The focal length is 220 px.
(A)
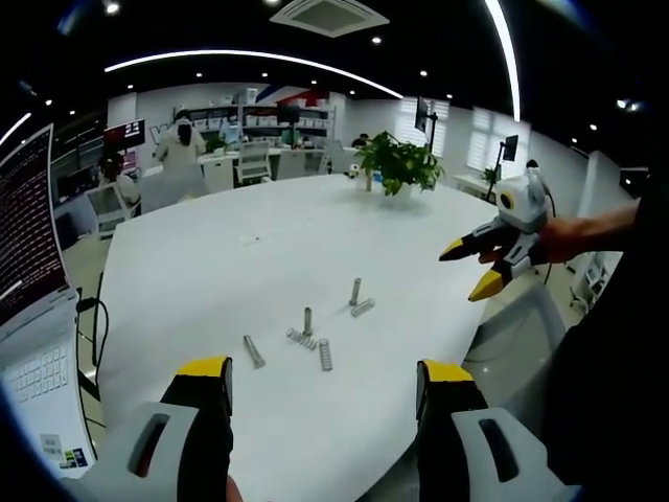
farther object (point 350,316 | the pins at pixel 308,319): point 350,316
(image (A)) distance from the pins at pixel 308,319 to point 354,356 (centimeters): 9.3
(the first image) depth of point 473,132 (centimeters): 395.4
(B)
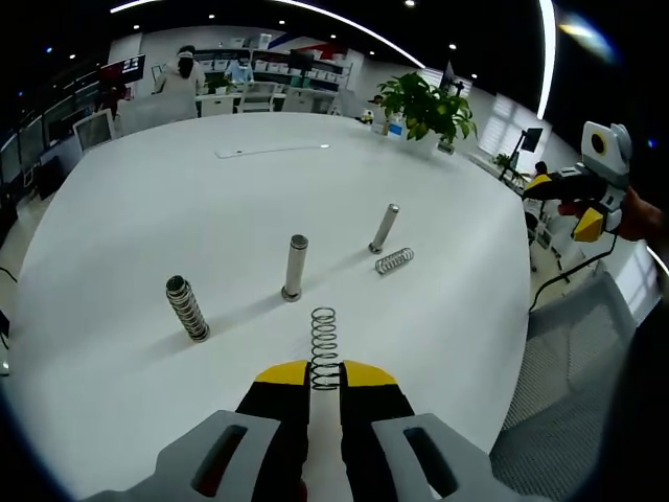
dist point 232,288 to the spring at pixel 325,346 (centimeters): 9.0
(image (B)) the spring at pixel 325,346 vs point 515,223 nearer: spring at pixel 325,346
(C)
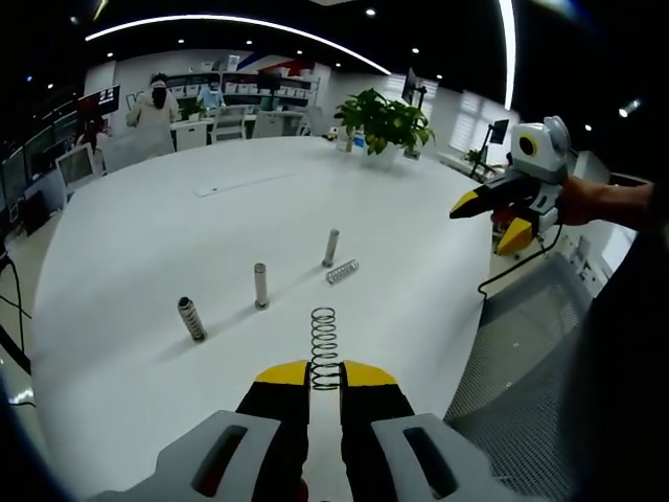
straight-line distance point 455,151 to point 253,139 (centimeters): 521.2
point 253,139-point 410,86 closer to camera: point 253,139
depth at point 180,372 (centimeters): 15.7
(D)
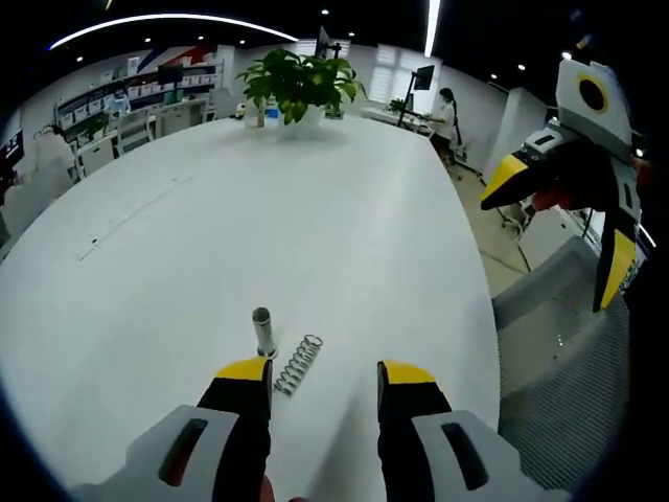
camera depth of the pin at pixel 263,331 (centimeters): 13.0
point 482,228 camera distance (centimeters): 221.1
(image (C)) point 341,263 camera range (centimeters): 32.8
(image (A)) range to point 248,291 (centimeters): 42.7
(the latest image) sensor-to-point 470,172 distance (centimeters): 449.4
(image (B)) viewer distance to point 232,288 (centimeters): 17.2
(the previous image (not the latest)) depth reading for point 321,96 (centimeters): 554.3
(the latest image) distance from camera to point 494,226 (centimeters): 235.4
